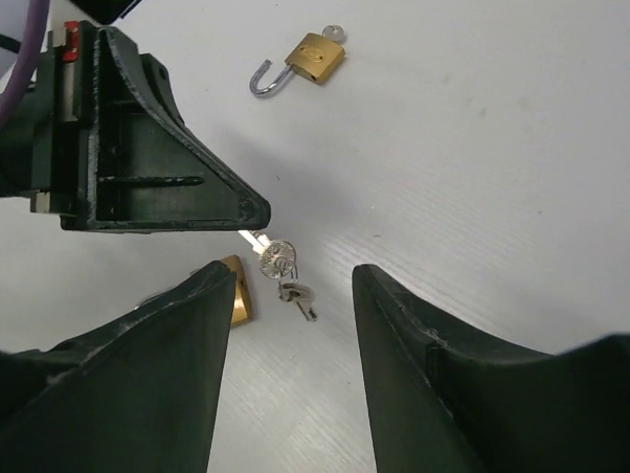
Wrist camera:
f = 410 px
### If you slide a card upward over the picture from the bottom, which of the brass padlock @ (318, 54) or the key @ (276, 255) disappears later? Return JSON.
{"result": "the brass padlock"}

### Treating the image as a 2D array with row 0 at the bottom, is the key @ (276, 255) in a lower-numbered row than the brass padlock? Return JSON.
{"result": "yes"}

